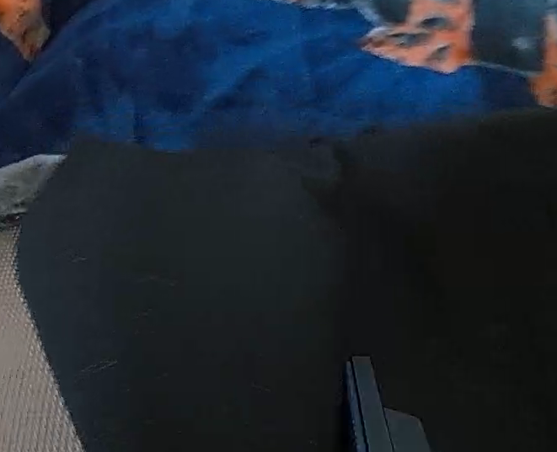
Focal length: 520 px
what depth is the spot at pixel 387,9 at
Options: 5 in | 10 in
10 in
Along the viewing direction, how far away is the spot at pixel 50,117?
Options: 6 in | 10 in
10 in
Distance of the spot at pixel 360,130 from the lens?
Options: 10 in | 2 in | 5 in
10 in
